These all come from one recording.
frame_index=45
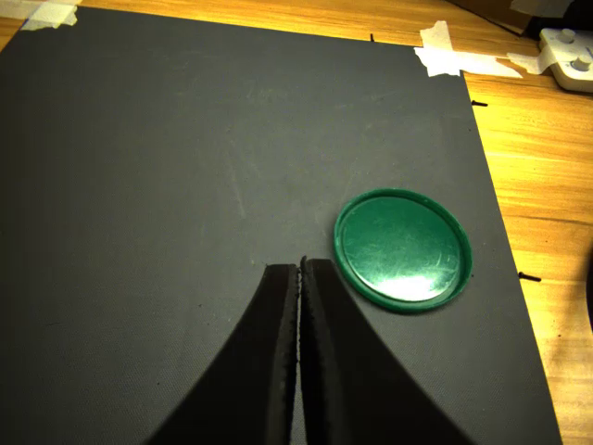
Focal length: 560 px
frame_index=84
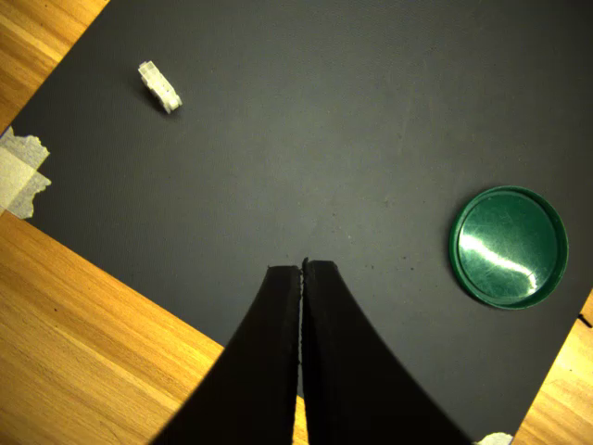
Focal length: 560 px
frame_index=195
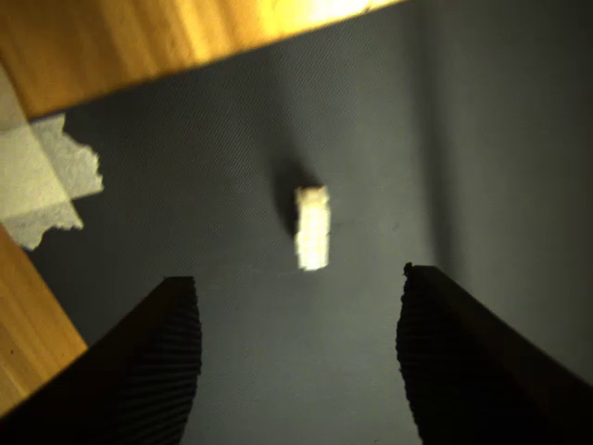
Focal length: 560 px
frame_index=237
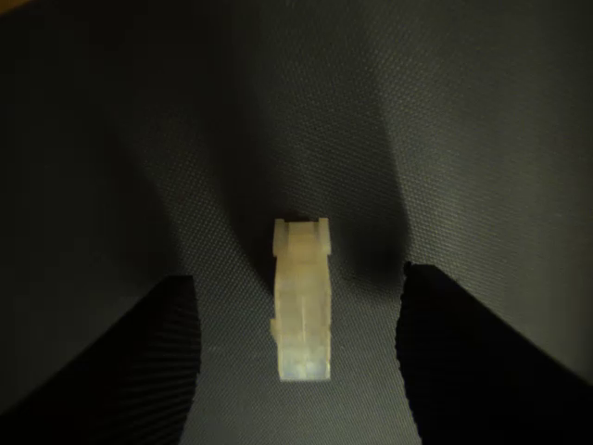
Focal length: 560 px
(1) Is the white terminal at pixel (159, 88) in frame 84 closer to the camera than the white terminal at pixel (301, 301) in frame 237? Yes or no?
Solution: no
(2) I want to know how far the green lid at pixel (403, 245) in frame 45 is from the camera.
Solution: roughly 301 millimeters
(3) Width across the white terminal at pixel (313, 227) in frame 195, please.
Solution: roughly 14 millimeters
